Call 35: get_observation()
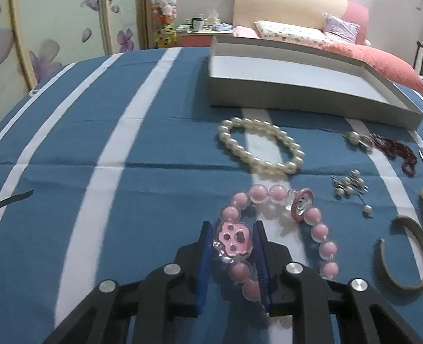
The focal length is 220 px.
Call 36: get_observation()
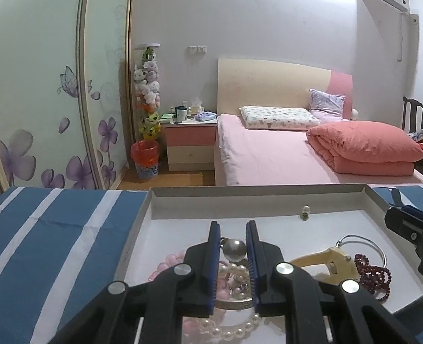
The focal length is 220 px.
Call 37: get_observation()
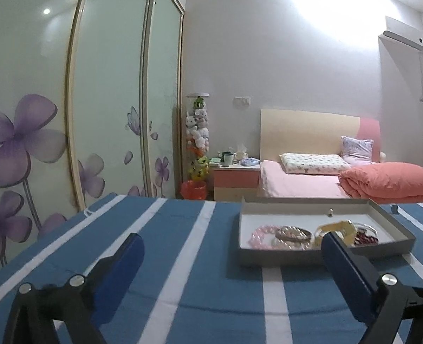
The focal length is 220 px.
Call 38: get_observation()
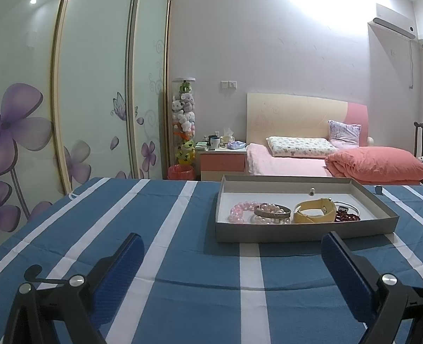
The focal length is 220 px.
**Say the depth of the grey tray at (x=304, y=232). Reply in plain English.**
The grey tray at (x=304, y=232) sits 29 cm from the camera.

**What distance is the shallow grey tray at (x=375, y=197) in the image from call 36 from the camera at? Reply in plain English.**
As far as I can tell, the shallow grey tray at (x=375, y=197) in the image from call 36 is 25 cm from the camera.

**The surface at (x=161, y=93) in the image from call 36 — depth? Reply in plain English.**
The distance between the lens and the surface at (x=161, y=93) in the image from call 36 is 201 cm.

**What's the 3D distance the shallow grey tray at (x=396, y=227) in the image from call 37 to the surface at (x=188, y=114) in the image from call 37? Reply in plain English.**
Going straight from the shallow grey tray at (x=396, y=227) in the image from call 37 to the surface at (x=188, y=114) in the image from call 37 covers 207 cm.

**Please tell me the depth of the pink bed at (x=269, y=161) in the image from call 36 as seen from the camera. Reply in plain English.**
In camera coordinates, the pink bed at (x=269, y=161) in the image from call 36 has a depth of 118 cm.

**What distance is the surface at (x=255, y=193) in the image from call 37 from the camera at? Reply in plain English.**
The estimated depth of the surface at (x=255, y=193) in the image from call 37 from the camera is 208 cm.

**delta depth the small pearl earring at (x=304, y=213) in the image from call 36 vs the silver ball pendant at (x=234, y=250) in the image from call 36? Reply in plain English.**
Taking the silver ball pendant at (x=234, y=250) in the image from call 36 as the reference, the small pearl earring at (x=304, y=213) in the image from call 36 is farther away by 15 cm.

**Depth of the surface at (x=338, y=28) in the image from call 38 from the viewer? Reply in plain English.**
In camera coordinates, the surface at (x=338, y=28) in the image from call 38 has a depth of 182 cm.

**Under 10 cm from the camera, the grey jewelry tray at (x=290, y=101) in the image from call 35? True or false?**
false

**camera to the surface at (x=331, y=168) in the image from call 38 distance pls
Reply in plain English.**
The depth of the surface at (x=331, y=168) in the image from call 38 is 147 cm.

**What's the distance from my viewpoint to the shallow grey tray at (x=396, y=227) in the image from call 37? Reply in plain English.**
The z-distance from the camera to the shallow grey tray at (x=396, y=227) in the image from call 37 is 31 cm.

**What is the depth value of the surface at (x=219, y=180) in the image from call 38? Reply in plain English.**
The surface at (x=219, y=180) in the image from call 38 is at a depth of 216 cm.

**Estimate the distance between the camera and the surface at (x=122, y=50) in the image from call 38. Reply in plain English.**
From where the picture was taken, the surface at (x=122, y=50) in the image from call 38 is about 129 cm away.

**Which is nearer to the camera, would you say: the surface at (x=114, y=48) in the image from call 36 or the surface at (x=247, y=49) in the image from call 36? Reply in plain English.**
Of the surface at (x=114, y=48) in the image from call 36 and the surface at (x=247, y=49) in the image from call 36, the lower depth value goes to the surface at (x=114, y=48) in the image from call 36.

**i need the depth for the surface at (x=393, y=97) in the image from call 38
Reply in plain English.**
The distance between the lens and the surface at (x=393, y=97) in the image from call 38 is 195 cm.

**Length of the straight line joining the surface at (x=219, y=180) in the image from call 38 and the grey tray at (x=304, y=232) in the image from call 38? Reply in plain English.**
Straight-line distance, the surface at (x=219, y=180) in the image from call 38 to the grey tray at (x=304, y=232) in the image from call 38: 187 cm.

